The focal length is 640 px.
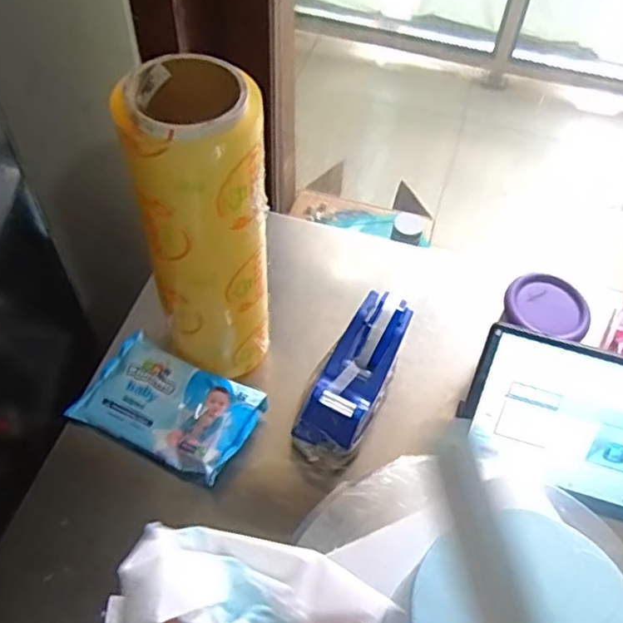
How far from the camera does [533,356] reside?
59.2 centimetres

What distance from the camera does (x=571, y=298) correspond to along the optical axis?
0.626 metres

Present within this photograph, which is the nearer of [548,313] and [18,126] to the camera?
[548,313]

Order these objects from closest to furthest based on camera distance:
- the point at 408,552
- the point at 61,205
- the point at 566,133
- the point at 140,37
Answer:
the point at 408,552
the point at 140,37
the point at 61,205
the point at 566,133

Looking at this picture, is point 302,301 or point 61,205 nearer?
point 302,301

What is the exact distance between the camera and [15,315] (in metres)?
1.195

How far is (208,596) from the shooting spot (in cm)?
28.2

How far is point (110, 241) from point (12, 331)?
0.326 m

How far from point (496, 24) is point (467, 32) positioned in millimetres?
98

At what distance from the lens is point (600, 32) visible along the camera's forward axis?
2348mm

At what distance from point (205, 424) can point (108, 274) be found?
531 mm

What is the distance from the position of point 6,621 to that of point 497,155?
6.512 feet

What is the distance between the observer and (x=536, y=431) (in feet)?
1.987

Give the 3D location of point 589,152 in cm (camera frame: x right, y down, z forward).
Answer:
(95.1, -53.8, 218.6)

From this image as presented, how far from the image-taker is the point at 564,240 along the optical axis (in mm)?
1823

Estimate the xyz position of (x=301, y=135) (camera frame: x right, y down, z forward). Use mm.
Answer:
(-32, -614, 2287)

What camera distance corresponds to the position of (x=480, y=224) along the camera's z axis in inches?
76.28

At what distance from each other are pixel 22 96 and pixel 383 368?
565 mm

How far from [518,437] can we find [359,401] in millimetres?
162

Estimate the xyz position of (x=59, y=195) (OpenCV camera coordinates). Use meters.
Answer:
(-0.363, -0.166, 0.946)

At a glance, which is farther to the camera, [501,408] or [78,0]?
[78,0]

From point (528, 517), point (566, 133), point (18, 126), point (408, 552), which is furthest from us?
point (566, 133)

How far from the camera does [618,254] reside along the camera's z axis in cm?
176.2
